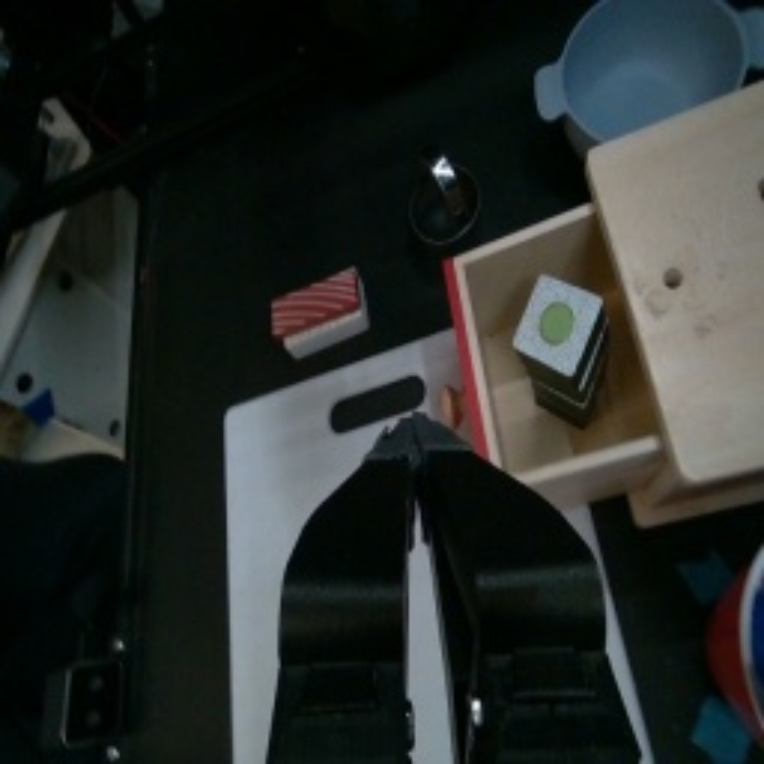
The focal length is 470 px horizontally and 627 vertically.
1. Compared with the red-topped toy food at (x=320, y=305), which side edge of the frame is the toy sushi roll at (x=559, y=329) farther from, right or left?
1) right
2) left
2)
2. If the red-topped toy food at (x=320, y=305) tows the toy sushi roll at (x=559, y=329) behind it, which way is the pair heading in the image, right or left?
1) left
2) right
1)
